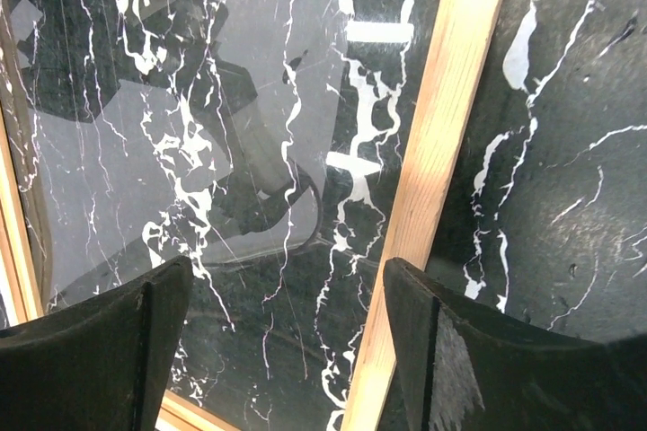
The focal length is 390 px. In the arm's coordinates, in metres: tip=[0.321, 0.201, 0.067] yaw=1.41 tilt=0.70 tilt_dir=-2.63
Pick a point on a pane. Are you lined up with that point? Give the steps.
Pane: at (208, 116)
Going straight down, the gripper lands at: (338, 223)
Gap right in the picture ≈ -0.075 m
Gap up in the picture ≈ 0.050 m
Picture right, in the arm's axes = (cos(yaw), sin(yaw)) = (cos(1.41), sin(1.41)) = (0.160, 0.987)
Picture up, in the arm's axes = (-sin(yaw), cos(yaw)) = (-0.987, 0.160)
Move = gap right * picture right + gap up * picture up = -0.075 * (0.160, 0.987) + 0.050 * (-0.987, 0.160) = (-0.061, -0.066) m
Target = tip + move = (0.321, 0.201) + (-0.061, -0.066) = (0.260, 0.135) m
Length of the move = sqrt((-0.061)^2 + (-0.066)^2) = 0.090 m
Lined up (within 0.02 m)? 0.090 >= 0.02, so no
